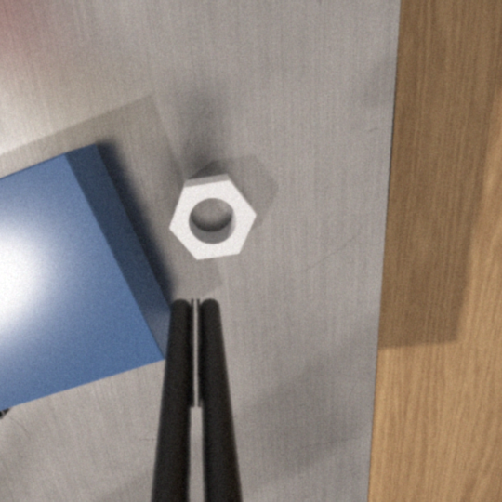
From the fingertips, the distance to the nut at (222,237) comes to 0.11 meters.
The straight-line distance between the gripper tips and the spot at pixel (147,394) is 0.18 meters.
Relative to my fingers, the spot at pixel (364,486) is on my right.
